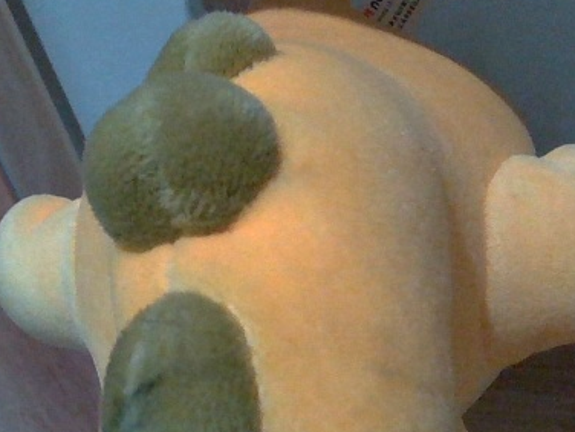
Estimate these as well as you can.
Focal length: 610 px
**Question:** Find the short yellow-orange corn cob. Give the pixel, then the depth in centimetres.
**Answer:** Can't see any short yellow-orange corn cob

